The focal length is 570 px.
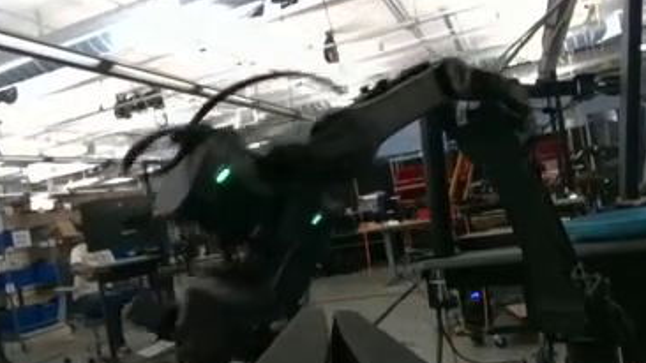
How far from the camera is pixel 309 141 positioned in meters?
0.440

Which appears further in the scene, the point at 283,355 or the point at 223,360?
the point at 223,360

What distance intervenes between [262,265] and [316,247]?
45 millimetres

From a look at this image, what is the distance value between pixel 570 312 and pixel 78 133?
16.173 ft

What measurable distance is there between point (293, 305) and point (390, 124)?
0.575ft

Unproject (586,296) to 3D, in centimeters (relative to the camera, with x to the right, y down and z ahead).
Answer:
(29.9, 13.3, 66.3)

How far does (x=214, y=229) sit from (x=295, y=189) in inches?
2.67

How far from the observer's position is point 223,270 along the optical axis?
1.279 feet

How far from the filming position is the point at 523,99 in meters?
0.576

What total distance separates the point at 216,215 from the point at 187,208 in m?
0.021

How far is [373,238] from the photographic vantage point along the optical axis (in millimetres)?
4643

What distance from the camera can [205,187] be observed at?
0.384 meters

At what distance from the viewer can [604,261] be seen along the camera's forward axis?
1063mm

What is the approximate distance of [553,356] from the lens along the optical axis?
2.696 feet

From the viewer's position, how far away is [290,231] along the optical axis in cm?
40.5

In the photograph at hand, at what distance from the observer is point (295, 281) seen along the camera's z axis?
40.2 cm

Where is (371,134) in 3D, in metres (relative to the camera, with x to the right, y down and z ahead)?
(0.037, -0.036, 0.458)

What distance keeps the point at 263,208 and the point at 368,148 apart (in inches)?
3.96

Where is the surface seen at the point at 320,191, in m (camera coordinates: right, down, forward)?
(-0.003, 0.008, 0.423)
